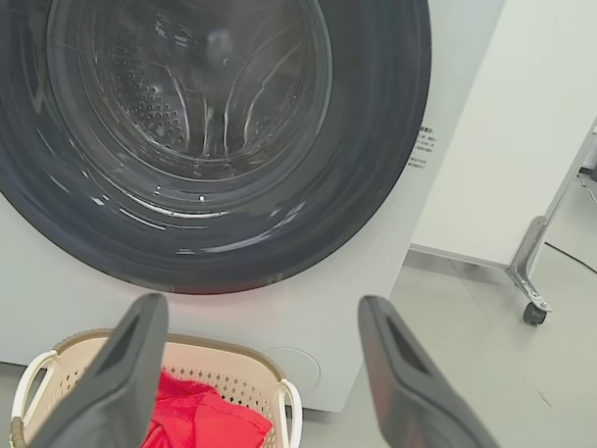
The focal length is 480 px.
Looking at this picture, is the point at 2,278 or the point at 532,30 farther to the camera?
the point at 532,30

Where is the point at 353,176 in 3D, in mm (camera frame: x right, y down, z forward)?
(54, -46, 488)

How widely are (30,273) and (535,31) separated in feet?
3.202

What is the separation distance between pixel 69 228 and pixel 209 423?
0.254 metres

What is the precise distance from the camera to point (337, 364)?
645 millimetres

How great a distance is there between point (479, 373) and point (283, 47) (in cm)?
61.1

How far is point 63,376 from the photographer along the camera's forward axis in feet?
1.725

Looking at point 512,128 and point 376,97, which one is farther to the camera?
point 512,128

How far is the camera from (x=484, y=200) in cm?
109.1

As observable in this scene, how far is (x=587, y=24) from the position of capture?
95.1 centimetres

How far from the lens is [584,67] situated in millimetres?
990

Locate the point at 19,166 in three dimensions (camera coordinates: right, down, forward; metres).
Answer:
(-0.270, -0.056, 0.455)

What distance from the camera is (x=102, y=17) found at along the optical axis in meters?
0.470

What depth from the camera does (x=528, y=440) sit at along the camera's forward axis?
0.677m

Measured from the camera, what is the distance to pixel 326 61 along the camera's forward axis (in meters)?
0.473

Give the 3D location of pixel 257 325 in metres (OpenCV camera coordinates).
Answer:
(-0.053, 0.134, 0.618)

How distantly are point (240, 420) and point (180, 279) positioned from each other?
0.546 ft

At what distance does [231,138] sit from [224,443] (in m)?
0.323

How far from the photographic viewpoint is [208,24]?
0.485 meters

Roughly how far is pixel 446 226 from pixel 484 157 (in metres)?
0.170

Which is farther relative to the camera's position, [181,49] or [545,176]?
[545,176]
